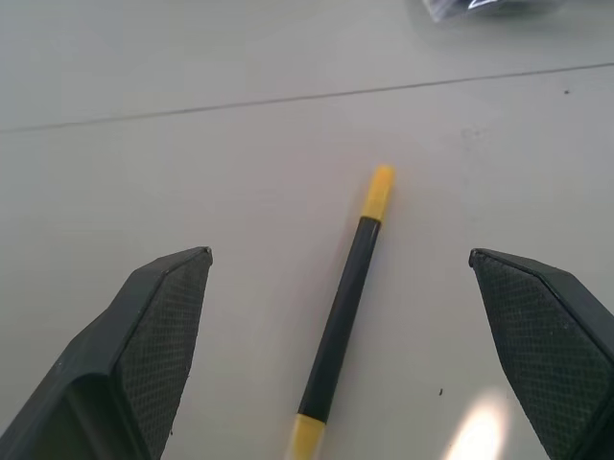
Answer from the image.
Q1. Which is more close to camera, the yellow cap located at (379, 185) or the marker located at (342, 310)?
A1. The marker

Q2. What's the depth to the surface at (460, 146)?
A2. 21.1 centimetres

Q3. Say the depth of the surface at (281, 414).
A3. 13.4 centimetres

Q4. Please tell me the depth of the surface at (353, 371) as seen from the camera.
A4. 14.4 centimetres

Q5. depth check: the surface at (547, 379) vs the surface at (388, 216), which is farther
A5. The surface at (388, 216)

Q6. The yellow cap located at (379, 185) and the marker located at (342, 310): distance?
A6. 6.6 centimetres

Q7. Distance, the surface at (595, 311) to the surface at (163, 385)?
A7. 7.8 centimetres

